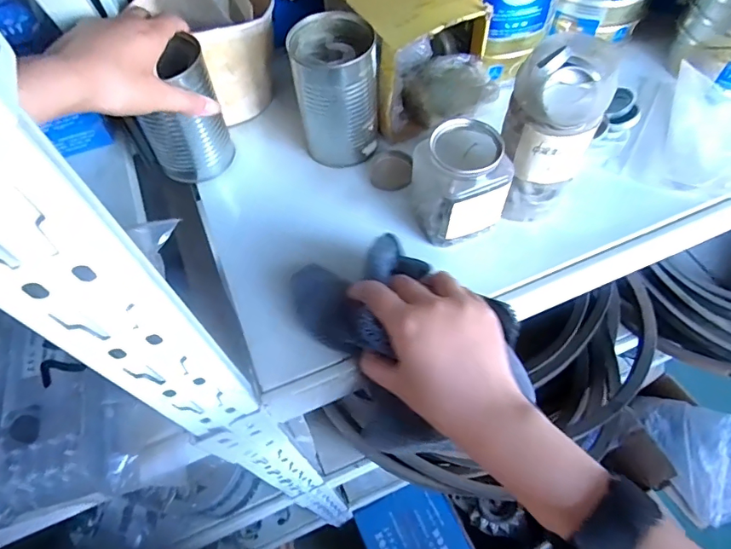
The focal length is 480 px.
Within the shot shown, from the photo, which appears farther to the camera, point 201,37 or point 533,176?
point 201,37

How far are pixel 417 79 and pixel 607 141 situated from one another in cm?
18.0

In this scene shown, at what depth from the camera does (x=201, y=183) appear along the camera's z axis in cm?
47.0

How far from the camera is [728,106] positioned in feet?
1.528

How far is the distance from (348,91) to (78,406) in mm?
311

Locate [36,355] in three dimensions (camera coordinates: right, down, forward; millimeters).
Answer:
(-236, 58, 342)

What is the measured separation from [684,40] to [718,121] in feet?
0.323

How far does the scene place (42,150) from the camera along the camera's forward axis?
0.455ft

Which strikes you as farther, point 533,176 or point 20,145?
point 533,176

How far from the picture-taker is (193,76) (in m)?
0.391

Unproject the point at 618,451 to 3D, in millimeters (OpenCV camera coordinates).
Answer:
(585, 408, 1103)

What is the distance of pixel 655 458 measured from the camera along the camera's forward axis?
3.453ft

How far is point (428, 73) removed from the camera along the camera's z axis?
1.440 feet

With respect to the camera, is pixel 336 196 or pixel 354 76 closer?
pixel 354 76

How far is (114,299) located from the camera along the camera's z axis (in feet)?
0.648

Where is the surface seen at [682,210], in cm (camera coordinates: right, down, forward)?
(27.9, -5.6, 42.0)

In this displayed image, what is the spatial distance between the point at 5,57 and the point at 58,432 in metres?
0.261

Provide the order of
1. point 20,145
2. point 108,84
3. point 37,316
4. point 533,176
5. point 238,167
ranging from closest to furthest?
1. point 20,145
2. point 37,316
3. point 108,84
4. point 533,176
5. point 238,167

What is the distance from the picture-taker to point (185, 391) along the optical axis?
0.933 feet

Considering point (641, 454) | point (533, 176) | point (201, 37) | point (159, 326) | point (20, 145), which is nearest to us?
point (20, 145)

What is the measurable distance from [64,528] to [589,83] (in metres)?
0.645

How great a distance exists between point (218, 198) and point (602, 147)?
0.364 m

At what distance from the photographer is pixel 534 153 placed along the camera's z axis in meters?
0.349
